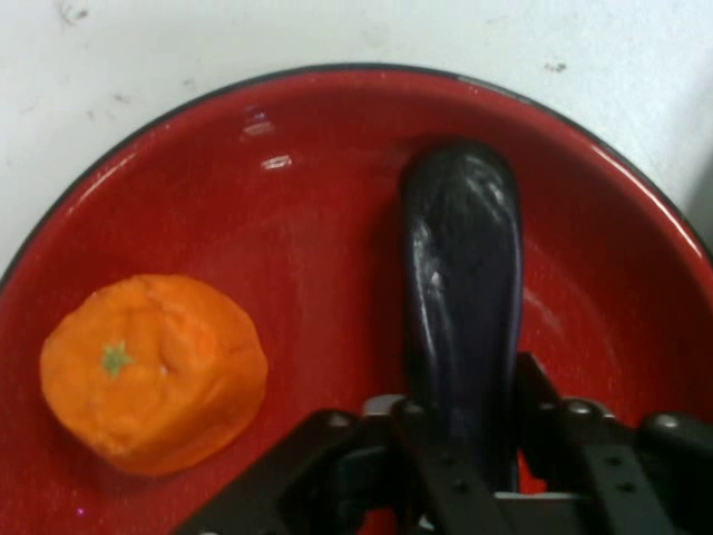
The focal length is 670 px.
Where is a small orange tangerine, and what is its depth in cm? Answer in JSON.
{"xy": [154, 372], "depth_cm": 19.5}
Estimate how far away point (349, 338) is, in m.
0.230
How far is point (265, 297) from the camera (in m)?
0.234
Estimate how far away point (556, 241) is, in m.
0.227
